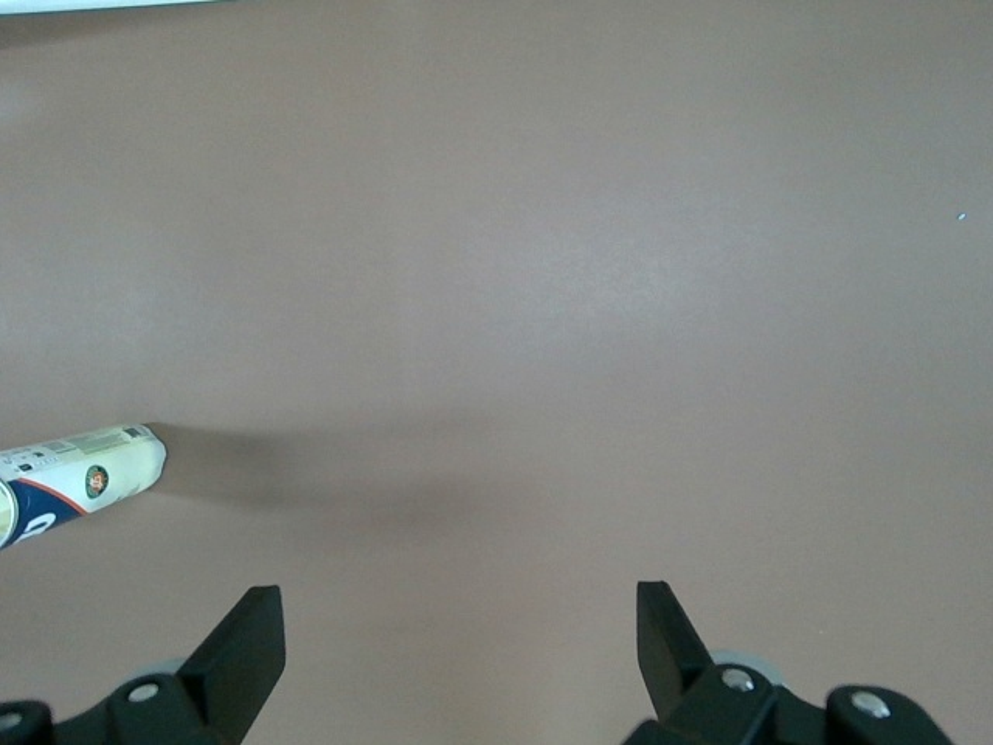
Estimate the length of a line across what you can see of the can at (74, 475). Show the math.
True span: about 6.7 cm
Opposite edges: (62, 438), (87, 513)
Apparent span = sqrt((87 - 62)^2 + (513 - 438)^2) = 79 px
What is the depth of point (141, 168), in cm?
61.2
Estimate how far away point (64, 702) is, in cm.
65.4
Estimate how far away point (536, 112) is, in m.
0.601
